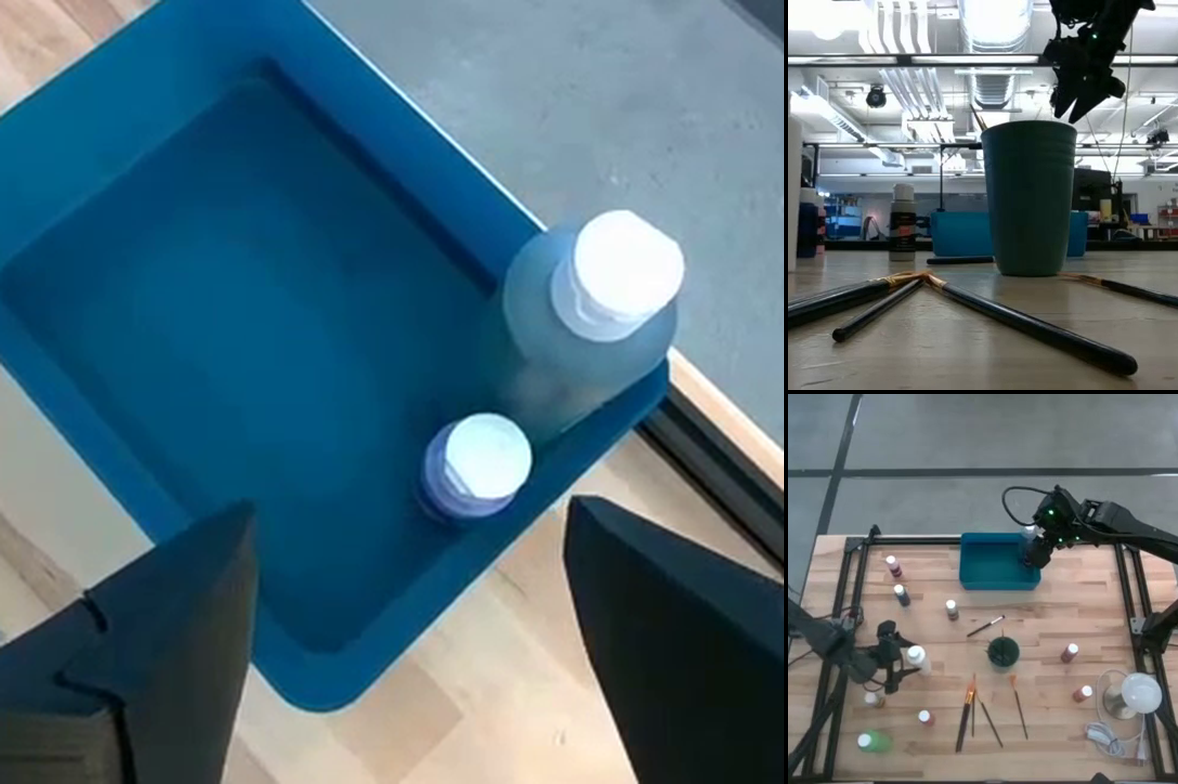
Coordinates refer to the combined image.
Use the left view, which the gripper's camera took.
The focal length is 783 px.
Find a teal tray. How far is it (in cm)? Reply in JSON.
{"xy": [194, 340], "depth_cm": 35.3}
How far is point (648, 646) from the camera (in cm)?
8.3
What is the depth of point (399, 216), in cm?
36.6
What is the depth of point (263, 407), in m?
0.35
